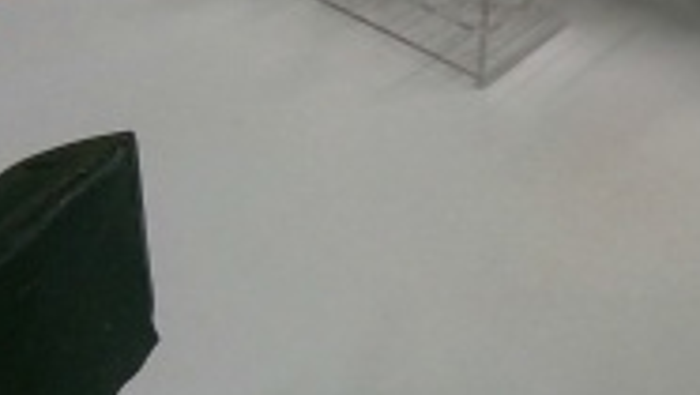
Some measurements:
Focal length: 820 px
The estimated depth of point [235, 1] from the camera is 0.452 m.
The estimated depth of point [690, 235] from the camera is 0.319 m.
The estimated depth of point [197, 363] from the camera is 0.289 m.
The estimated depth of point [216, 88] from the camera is 0.398 m.
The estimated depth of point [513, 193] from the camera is 0.340 m.
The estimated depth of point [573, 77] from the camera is 0.397 m.
